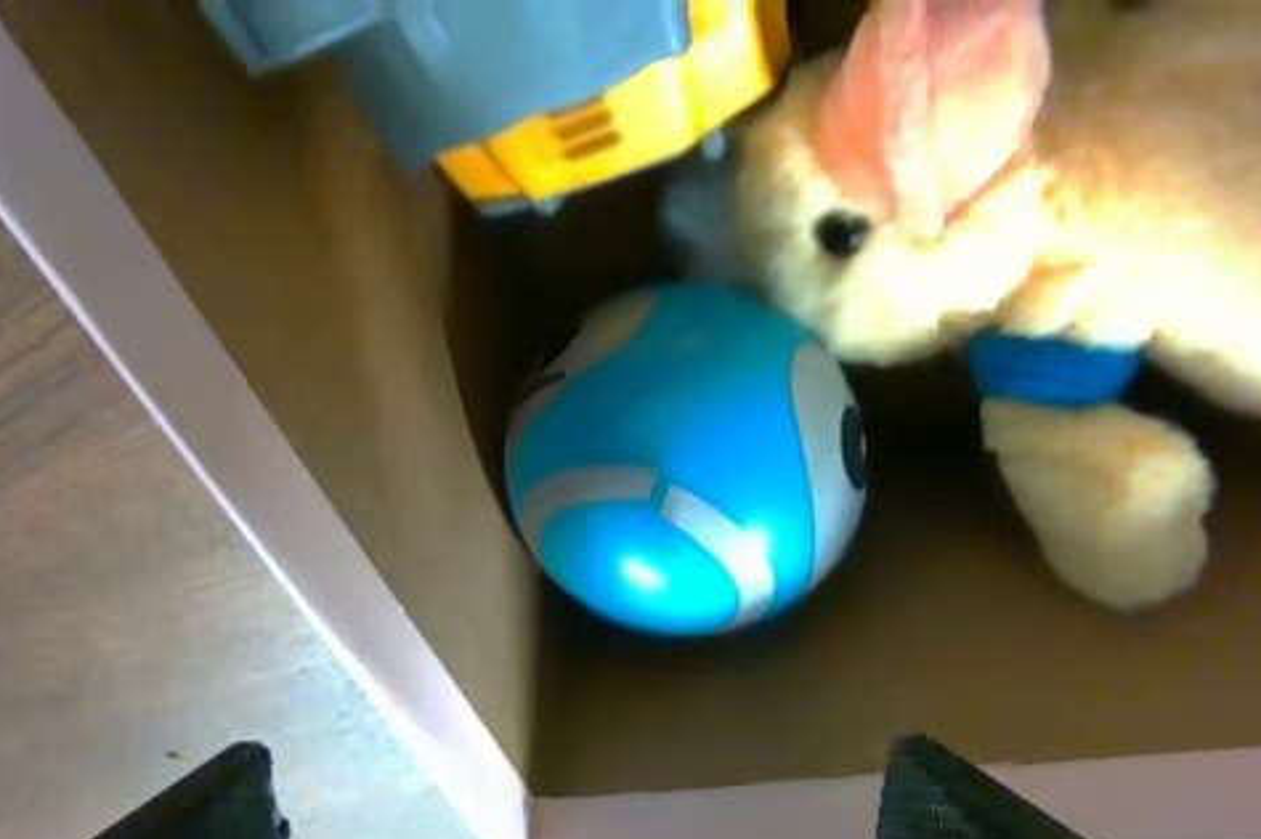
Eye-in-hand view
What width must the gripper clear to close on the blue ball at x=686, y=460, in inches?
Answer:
I'd say 2.1in.
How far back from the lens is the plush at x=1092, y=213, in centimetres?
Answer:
It's about 11.0cm away.
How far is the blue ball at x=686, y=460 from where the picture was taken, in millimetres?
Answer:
Its depth is about 121mm.
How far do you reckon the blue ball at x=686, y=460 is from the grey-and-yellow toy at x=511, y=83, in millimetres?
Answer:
They're about 55mm apart.
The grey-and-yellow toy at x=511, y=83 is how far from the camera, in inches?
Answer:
Its depth is about 3.5in.
